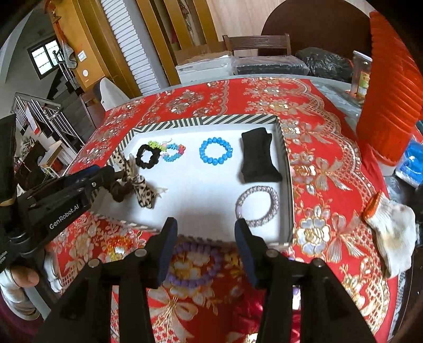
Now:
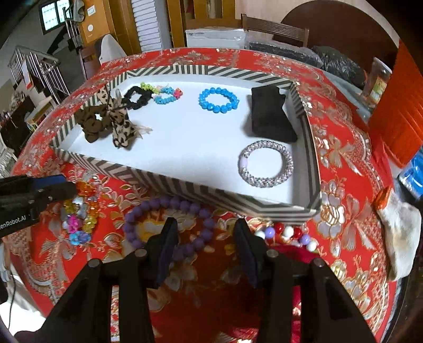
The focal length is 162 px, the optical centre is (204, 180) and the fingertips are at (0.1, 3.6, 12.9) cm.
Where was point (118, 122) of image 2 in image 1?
[139, 186]
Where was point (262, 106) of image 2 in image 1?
[251, 152]
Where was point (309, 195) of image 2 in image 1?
[288, 230]
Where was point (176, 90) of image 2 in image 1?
[179, 146]
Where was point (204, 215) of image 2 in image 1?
[214, 254]
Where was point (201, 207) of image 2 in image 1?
[211, 248]
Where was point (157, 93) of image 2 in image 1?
[164, 150]
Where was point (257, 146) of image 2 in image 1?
[249, 193]
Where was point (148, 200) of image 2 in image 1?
[175, 247]
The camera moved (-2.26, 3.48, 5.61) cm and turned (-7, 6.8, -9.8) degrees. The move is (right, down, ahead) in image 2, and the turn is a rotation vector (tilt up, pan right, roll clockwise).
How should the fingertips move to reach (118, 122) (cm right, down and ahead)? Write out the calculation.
In image 1: (139, 186)
Lens distortion: too large to triangulate
Estimated depth: about 17.1 cm
Right of the camera: about -10.7 cm
Down from the camera: about -7.2 cm
Offset = (right, down, depth) - fingertips = (-10.7, -7.2, 17.1) - (0.1, 3.6, 12.9) = (-10.8, -10.8, 4.2) cm
Between the fingers? no
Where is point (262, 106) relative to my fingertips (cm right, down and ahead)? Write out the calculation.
In image 1: (251, 152)
Lens distortion: too large to triangulate
Estimated depth: about 16.5 cm
Right of the camera: about 6.7 cm
Down from the camera: about -8.5 cm
Offset = (right, down, depth) - fingertips = (6.7, -8.5, 16.5) - (0.1, 3.6, 12.9) = (6.6, -12.1, 3.6) cm
Between the fingers? no
